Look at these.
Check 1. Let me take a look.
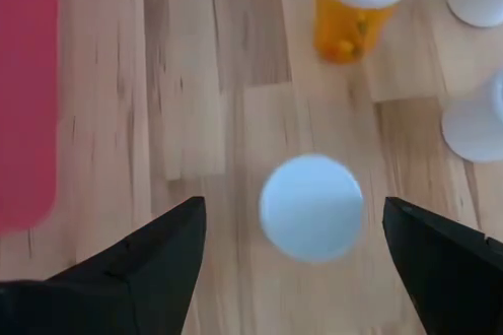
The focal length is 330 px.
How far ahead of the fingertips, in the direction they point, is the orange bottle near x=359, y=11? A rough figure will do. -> 6 cm.
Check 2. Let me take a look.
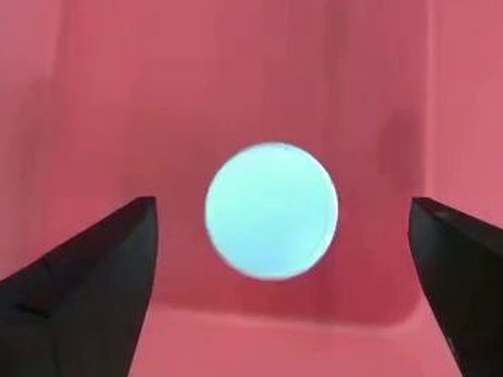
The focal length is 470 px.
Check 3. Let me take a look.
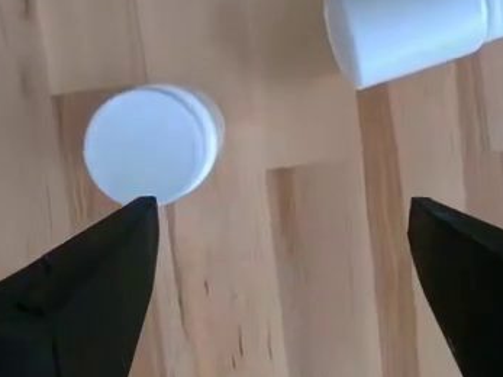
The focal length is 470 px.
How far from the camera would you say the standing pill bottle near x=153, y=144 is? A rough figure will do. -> 14 cm.
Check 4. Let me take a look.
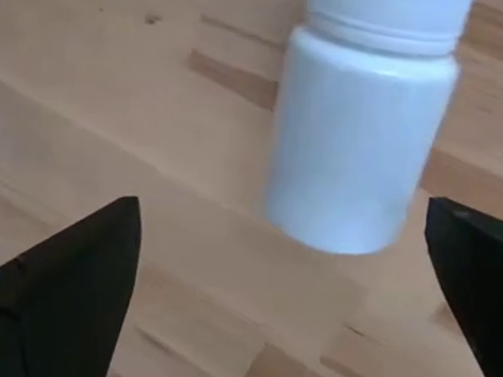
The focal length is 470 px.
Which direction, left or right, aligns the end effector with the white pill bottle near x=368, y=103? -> Right.
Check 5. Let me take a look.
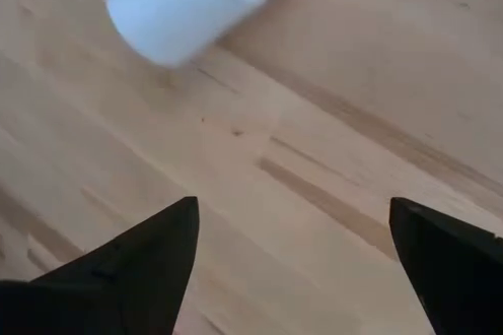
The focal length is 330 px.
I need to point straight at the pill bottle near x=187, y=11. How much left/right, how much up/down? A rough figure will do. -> Left by 4 cm, up by 6 cm.
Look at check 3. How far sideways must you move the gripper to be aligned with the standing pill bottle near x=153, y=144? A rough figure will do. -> Left by 4 cm.
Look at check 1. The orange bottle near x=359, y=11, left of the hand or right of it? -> Right.
